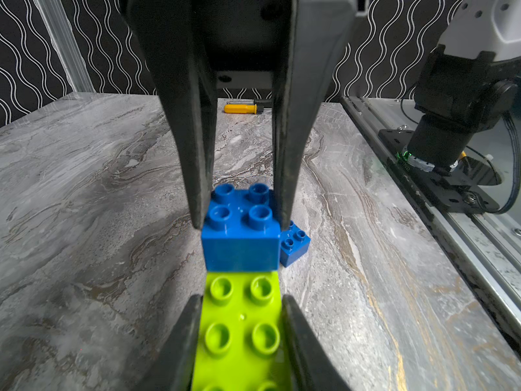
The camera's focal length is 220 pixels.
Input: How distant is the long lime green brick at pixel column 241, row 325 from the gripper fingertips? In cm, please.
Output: About 1.9 cm from the long lime green brick at pixel column 241, row 325.
